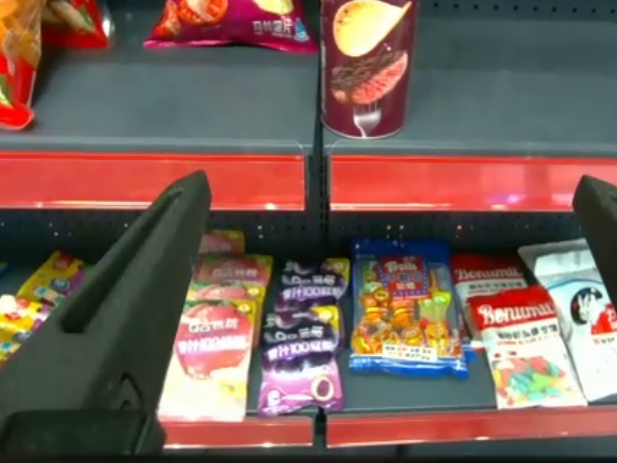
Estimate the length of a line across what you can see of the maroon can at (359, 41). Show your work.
True size ≈ 6.0 cm
Edges: (323, 41), (413, 41)
Size in the image = 413 - 323 = 90 px
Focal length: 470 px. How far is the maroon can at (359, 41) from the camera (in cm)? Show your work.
Depth = focal length · true size / size in the image = 470 · 6.0 / 90 = 31.3 cm
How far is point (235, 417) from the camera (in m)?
0.589
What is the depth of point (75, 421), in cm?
6.3
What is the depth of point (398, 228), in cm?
78.5
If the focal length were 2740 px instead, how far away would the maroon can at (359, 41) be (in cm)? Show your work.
Depth = focal length · true size / size in the image = 2740 · 6.0 / 90 = 182.7 cm
